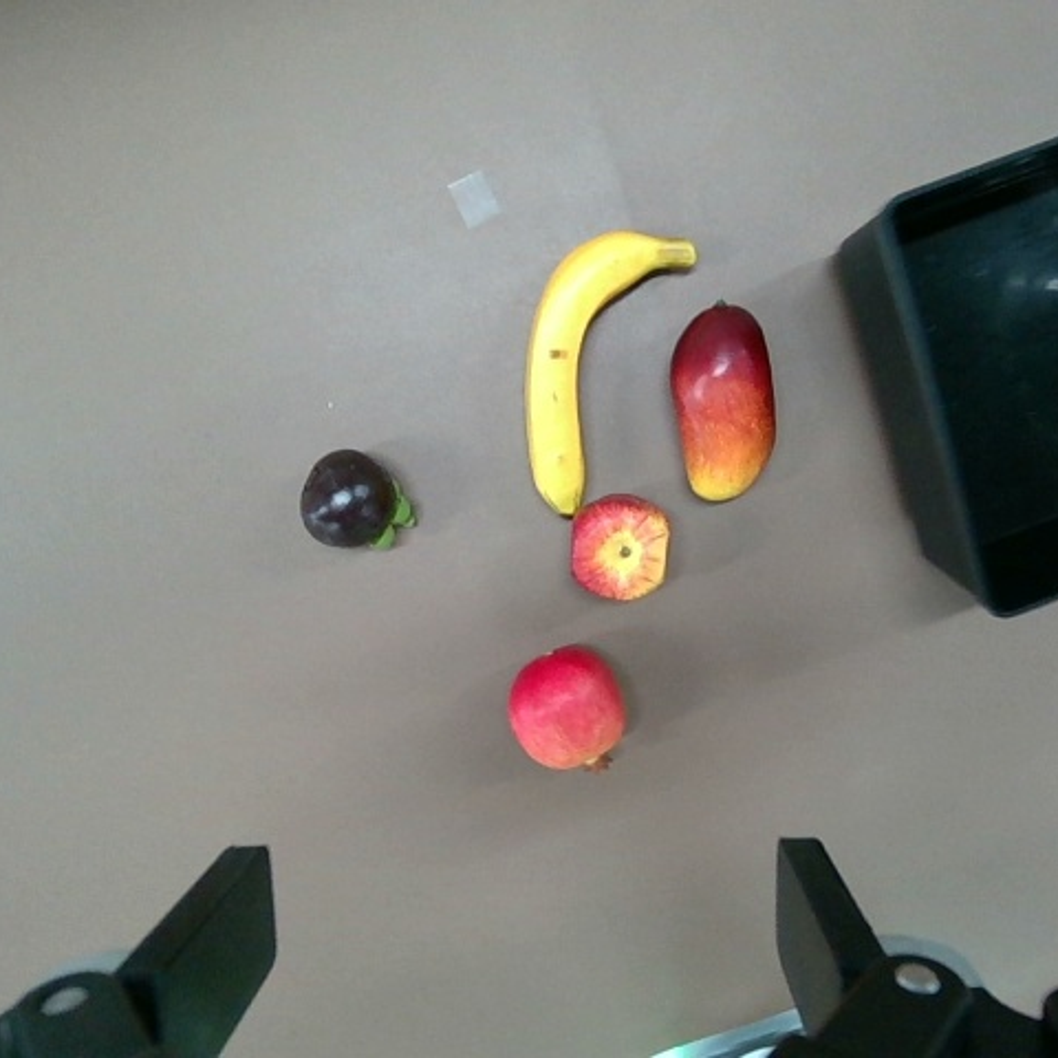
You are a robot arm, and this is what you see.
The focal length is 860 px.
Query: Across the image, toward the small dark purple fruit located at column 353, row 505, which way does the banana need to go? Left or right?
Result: left
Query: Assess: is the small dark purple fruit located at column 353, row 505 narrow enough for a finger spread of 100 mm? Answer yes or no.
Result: yes
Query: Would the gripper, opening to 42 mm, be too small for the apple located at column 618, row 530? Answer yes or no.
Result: yes
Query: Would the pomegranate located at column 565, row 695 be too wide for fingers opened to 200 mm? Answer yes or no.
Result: no
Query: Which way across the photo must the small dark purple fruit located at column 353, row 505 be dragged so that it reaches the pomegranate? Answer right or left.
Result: right
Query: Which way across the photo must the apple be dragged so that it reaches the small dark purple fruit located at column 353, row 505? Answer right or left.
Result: left
